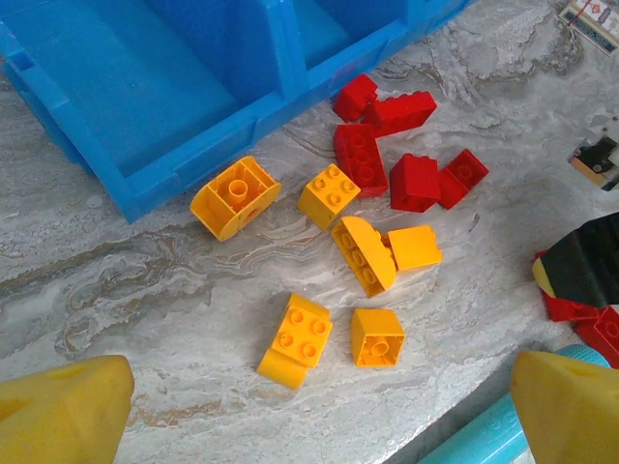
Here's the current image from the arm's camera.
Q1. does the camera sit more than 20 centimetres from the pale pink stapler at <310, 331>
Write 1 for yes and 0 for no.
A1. I don't see a pale pink stapler.

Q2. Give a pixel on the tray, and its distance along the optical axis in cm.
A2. <146, 106>, 31.7 centimetres

